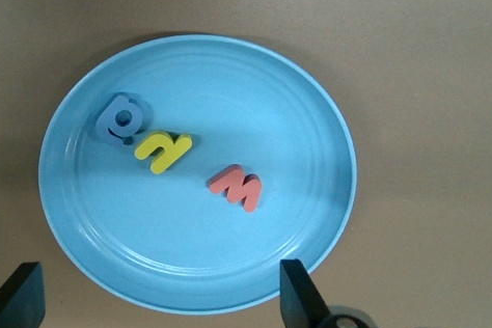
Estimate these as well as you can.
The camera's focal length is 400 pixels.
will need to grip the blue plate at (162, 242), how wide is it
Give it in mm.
194 millimetres wide.
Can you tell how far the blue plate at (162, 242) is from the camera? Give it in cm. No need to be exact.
Looks like 28 centimetres.
